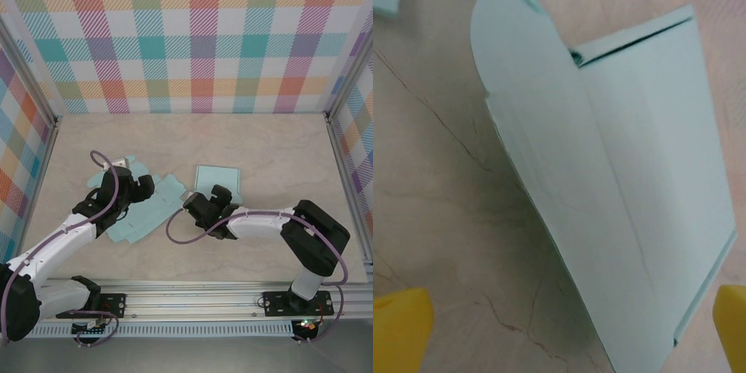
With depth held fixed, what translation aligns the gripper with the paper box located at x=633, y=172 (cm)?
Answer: right by 2.6 cm and up by 2.1 cm
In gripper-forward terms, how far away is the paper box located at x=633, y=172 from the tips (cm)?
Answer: 5.1 cm
